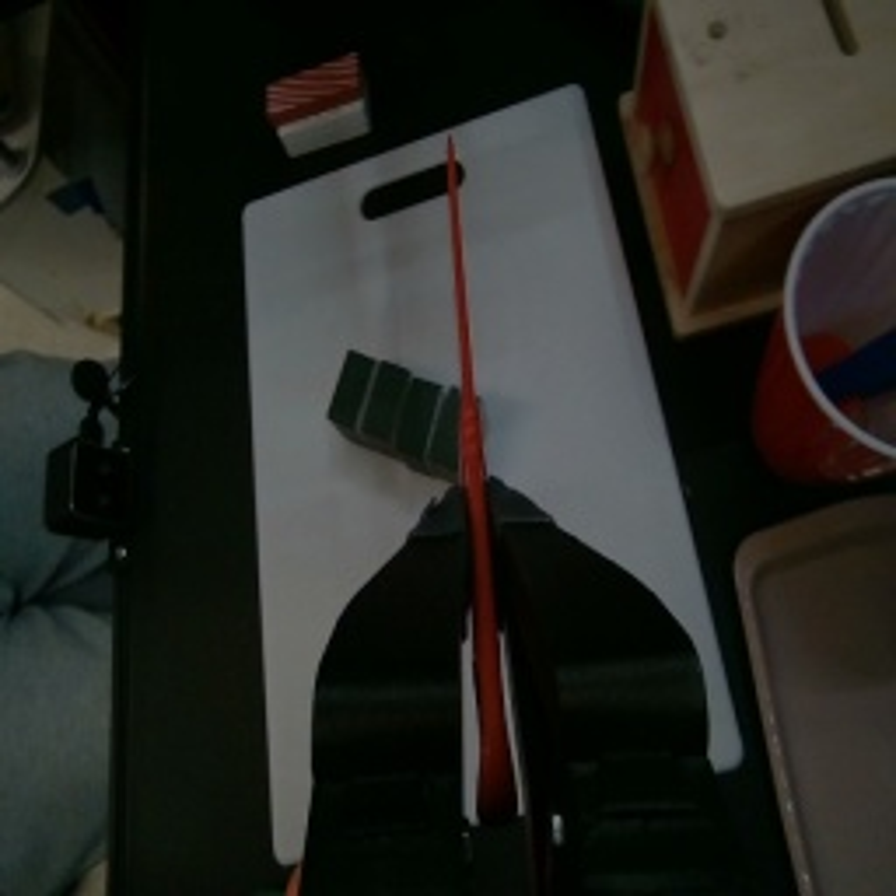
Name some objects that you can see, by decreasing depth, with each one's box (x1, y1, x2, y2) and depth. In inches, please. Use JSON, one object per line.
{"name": "red and white block", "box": [266, 52, 371, 158], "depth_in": 16.4}
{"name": "small black camera", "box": [46, 360, 133, 539], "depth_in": 14.8}
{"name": "white cutting board", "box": [245, 88, 742, 861], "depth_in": 14.2}
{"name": "green block", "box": [329, 350, 378, 438], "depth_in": 13.6}
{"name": "green block", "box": [357, 360, 410, 455], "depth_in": 13.2}
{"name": "green block", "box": [396, 378, 444, 472], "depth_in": 13.1}
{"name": "green block", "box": [427, 388, 462, 483], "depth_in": 12.8}
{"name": "beige plastic tray", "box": [735, 497, 896, 896], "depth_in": 12.0}
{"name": "red cup", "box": [752, 178, 896, 483], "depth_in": 11.1}
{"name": "wooden box", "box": [620, 0, 896, 336], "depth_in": 10.4}

